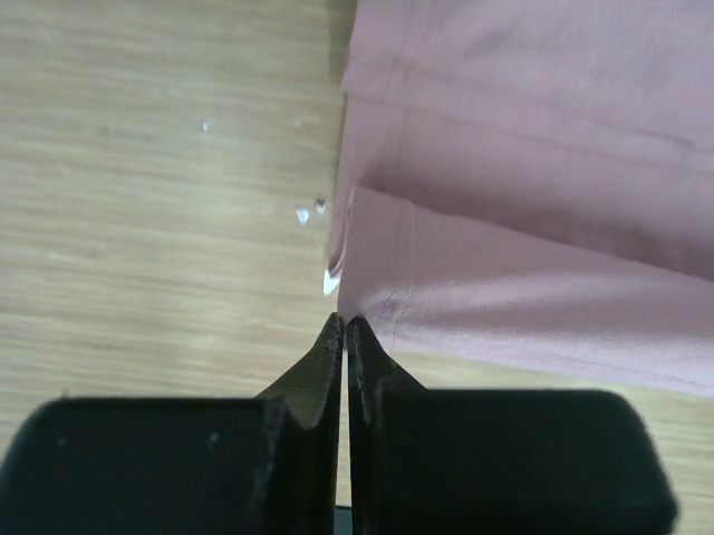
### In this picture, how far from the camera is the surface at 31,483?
Somewhere near 2.9 cm.

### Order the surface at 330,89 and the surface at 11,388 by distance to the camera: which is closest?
It looks like the surface at 330,89 is nearer.

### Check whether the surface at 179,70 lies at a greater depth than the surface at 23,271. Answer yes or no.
No

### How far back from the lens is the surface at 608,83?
I'd say 17.9 cm.

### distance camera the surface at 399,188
Roughly 20.5 cm from the viewpoint.

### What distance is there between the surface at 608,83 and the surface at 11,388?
About 39.0 cm, straight-line.

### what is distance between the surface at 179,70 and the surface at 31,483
About 19.0 cm apart.

